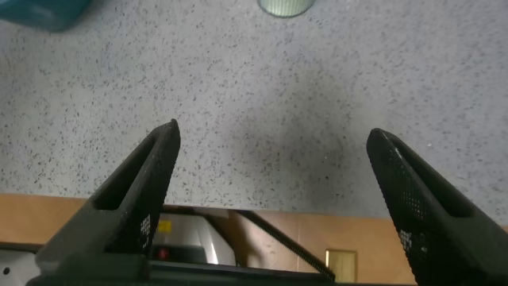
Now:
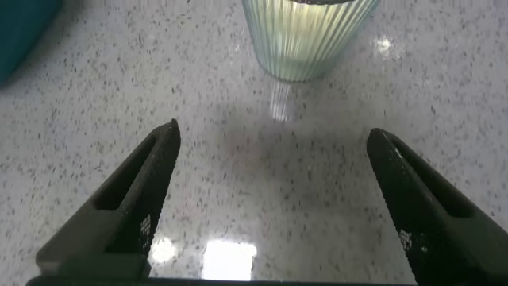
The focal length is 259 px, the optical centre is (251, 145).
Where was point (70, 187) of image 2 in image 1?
[120, 95]
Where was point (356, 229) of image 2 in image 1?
[331, 114]
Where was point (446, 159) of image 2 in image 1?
[394, 65]
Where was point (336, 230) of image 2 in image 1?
[317, 116]
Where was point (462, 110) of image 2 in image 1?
[404, 32]
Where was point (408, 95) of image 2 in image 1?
[366, 24]
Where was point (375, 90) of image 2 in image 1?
[342, 21]
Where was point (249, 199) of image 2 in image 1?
[254, 97]
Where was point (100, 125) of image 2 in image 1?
[143, 52]
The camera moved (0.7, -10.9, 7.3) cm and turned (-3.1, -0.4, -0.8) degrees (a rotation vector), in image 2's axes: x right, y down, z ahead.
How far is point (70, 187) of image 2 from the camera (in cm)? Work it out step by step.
In image 1: (120, 95)
Lens distortion: small
Without the rotation = (120, 95) rotated by (3.1, 0.4, 0.8) degrees = (121, 79)
Shift in y = 79 - 187 = -108 px
Pixels from centre = 79 - 145 = -66 px
Depth = (focal length * move down - pixels from centre * move ahead) / shift = (259 * (-10.9) - (-66) * 7.3) / (-108) = (-2823.1 - (-481.8)) / (-108) = -2341.3 / (-108) = 21.7 cm
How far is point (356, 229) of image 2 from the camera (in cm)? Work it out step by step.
In image 1: (331, 114)
Lens distortion: small
Without the rotation = (331, 114) rotated by (3.1, 0.4, 0.8) degrees = (334, 101)
Shift in y = 101 - 229 = -128 px
Pixels from centre = 101 - 145 = -44 px
Depth = (focal length * move down - pixels from centre * move ahead) / shift = (259 * (-10.9) - (-44) * 7.3) / (-128) = (-2823.1 - (-321.2)) / (-128) = -2501.9 / (-128) = 19.5 cm
